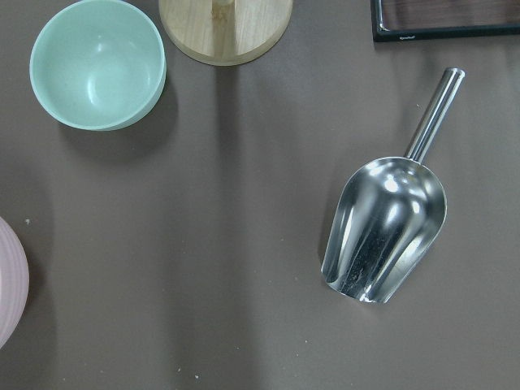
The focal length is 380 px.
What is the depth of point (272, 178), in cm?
40.5
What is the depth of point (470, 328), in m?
0.38
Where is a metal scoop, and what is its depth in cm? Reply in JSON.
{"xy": [387, 236], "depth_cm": 36.7}
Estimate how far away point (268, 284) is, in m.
0.40
